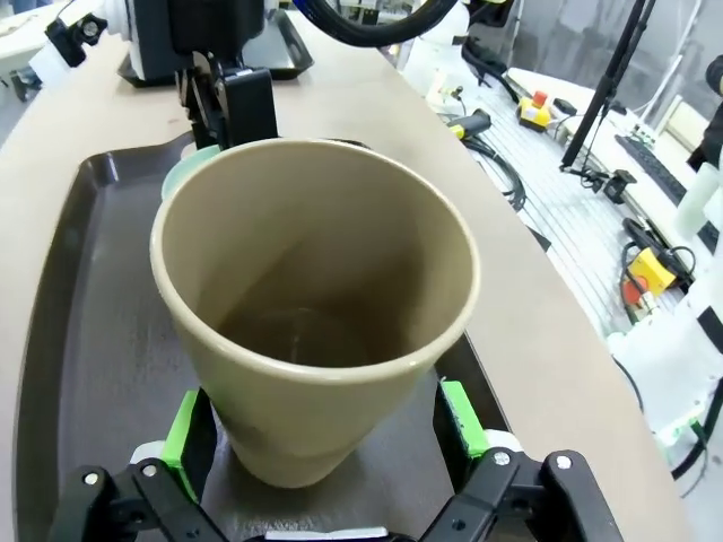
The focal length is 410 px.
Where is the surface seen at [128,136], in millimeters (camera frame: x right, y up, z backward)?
(-254, 163, -396)

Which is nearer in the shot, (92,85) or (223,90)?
(223,90)

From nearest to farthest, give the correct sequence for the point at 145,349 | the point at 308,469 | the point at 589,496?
the point at 589,496, the point at 308,469, the point at 145,349

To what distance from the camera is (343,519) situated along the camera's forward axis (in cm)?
19.9

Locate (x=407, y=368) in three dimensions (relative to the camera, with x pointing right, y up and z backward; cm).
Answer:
(1.0, -1.7, -7.6)

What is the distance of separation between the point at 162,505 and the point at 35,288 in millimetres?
275

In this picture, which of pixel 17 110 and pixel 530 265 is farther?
pixel 17 110

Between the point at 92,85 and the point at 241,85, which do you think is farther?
the point at 92,85

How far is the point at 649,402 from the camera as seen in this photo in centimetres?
39.0

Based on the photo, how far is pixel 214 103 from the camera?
227 mm

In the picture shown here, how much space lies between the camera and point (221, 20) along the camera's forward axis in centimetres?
19.3

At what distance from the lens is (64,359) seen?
0.22m

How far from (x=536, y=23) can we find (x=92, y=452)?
4.15 metres

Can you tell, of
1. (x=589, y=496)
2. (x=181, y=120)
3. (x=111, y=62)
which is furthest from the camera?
(x=111, y=62)

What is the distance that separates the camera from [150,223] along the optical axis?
12.25 inches

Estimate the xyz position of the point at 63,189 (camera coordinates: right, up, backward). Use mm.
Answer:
(-285, 89, -327)

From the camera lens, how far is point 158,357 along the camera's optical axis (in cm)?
24.0

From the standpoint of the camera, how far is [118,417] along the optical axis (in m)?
0.21

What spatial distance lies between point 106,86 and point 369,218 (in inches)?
21.99

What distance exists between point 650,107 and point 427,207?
2885mm

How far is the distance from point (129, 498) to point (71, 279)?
0.24 metres

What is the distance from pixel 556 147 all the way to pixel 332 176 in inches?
39.47

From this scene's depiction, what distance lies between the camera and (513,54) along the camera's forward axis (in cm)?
324.0
